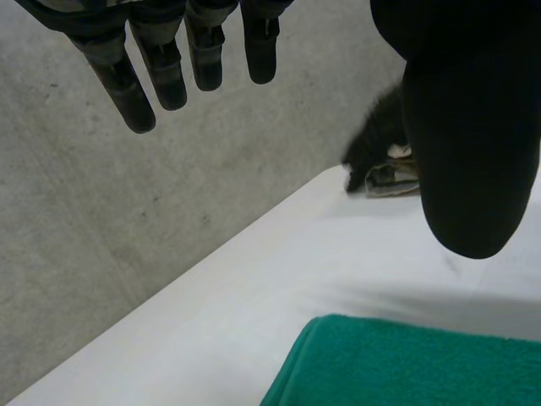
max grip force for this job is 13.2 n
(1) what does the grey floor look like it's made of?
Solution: concrete, by the look of it
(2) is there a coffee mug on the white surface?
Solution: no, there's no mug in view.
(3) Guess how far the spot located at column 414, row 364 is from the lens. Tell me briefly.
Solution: Somewhere near 10.0 in.
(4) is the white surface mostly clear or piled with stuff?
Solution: it's mostly clear, with just a couple of things on or near it.
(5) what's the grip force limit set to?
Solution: 13.2 n
